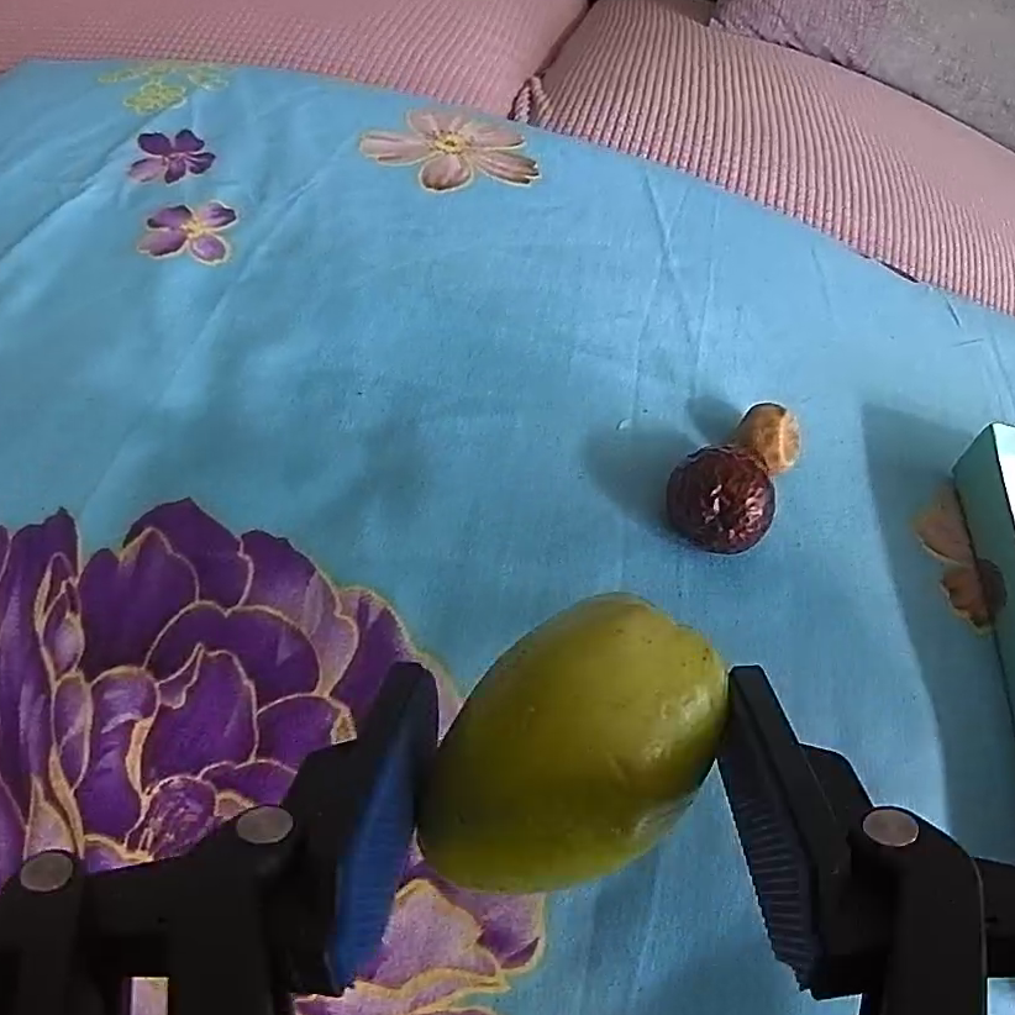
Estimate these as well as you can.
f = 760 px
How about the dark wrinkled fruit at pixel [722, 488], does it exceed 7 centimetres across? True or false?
false

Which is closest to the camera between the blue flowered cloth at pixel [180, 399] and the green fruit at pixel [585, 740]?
the green fruit

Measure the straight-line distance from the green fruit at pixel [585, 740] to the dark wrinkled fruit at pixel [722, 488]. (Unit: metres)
about 0.138 metres

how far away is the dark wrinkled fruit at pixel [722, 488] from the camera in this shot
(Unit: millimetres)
about 222 millimetres

